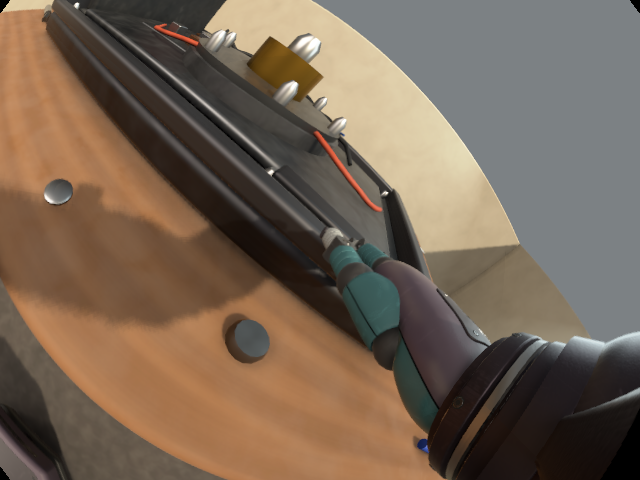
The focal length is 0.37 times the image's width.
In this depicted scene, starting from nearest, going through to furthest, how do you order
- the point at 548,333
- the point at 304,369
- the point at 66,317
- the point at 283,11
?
the point at 66,317 → the point at 304,369 → the point at 548,333 → the point at 283,11

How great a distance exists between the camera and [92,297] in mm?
109

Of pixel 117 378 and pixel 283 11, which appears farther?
pixel 283 11

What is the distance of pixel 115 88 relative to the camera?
6.61 inches

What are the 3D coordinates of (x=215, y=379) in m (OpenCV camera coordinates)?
(-0.080, 0.106, 0.146)

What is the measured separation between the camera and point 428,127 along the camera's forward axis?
193.5 cm

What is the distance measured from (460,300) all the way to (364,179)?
9.057 ft

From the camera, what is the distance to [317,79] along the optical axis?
39.7 centimetres

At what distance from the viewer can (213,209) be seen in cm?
22.4

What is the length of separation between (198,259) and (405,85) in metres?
2.340

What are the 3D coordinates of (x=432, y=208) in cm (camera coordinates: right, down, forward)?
(120.5, -33.8, 232.1)

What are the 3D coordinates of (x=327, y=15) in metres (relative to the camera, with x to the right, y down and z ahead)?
(0.072, -2.152, 1.537)

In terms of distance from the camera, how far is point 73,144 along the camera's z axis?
0.456 feet

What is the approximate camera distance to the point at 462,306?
2491 millimetres

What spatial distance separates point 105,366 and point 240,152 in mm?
211

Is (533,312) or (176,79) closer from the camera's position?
(176,79)

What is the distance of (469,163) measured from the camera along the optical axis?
6.570 ft

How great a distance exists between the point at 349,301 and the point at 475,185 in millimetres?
2643

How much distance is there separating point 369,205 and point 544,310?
2488 millimetres

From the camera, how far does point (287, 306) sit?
0.252m

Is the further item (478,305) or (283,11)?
(478,305)

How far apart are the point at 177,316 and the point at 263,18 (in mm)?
2778

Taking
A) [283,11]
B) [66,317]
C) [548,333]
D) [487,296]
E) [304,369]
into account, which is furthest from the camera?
[487,296]
